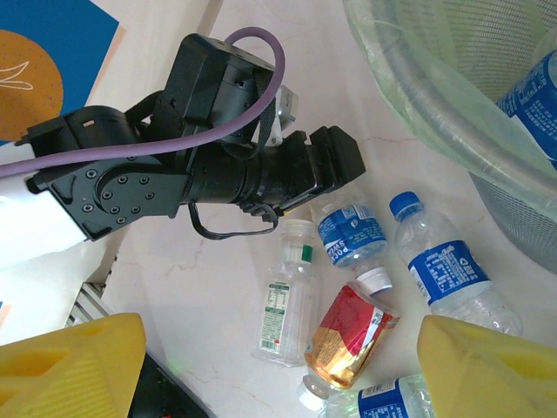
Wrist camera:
A bar sliding in from the left side of the image would reach which one last, the red-labelled bottle near [348, 335] or the blue-labelled bottle near [531, 96]?
the blue-labelled bottle

To pan the camera from the blue-labelled bottle near [531, 96] toward the red-labelled bottle near [348, 335], which way should it turn, left or right?
left

Which of the blue-labelled bottle near [531, 96] or the red-labelled bottle near [348, 335] leaves more empty space between itself and the bottom of the image?
the blue-labelled bottle

In a re-render with exponential distance fog, which would show weaker contrast, the blue-labelled bottle near [531, 96] or the red-labelled bottle near [348, 335]?
the red-labelled bottle

Is `depth(the red-labelled bottle near [348, 335]) - depth(the blue-labelled bottle near [531, 96])` positive or negative?
positive

